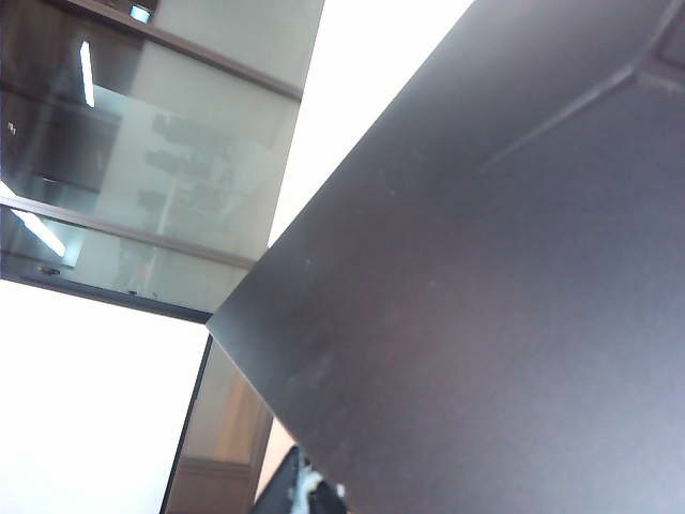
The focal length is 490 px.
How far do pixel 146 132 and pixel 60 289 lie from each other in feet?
4.849

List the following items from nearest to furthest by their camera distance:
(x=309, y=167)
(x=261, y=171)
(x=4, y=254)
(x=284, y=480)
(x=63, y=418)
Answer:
(x=284, y=480)
(x=309, y=167)
(x=63, y=418)
(x=4, y=254)
(x=261, y=171)

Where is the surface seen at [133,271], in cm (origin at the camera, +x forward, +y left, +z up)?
(234.5, 103.3, -7.6)

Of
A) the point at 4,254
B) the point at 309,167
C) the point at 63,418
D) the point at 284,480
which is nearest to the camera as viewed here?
the point at 284,480

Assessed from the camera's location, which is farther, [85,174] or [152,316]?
[85,174]

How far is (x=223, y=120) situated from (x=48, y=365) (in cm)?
170.8

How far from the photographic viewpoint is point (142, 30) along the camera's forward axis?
233.0 cm

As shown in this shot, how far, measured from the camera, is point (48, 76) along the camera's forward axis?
7.382 ft

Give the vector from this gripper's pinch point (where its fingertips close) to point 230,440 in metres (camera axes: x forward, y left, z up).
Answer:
(2.392, 0.592, -0.905)

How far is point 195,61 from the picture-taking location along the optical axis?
246.1 cm

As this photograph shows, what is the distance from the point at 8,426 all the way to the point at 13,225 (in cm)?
147.6

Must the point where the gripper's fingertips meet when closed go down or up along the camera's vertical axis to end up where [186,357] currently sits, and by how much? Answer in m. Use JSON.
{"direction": "down", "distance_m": 0.209}

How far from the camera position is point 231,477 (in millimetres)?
2405

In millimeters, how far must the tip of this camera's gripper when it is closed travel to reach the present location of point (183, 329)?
1166

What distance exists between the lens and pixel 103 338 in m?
1.124

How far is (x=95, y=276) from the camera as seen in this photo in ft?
7.517

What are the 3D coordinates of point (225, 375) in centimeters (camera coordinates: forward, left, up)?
(250.4, 63.3, -61.5)

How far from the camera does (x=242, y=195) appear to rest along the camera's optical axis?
2.539 metres

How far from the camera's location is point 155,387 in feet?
3.790

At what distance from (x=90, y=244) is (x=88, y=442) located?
4.692 ft

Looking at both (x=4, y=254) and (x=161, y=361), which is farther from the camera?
(x=4, y=254)

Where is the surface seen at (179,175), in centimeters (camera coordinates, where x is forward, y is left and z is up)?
(241.8, 83.9, 39.9)

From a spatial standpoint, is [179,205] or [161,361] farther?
[179,205]

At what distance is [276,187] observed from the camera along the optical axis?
2612 mm

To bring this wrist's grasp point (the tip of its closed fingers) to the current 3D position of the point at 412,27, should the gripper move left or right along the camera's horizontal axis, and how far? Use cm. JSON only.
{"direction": "right", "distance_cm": 6.8}

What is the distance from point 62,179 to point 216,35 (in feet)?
3.373

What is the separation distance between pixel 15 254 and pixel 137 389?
148.4 centimetres
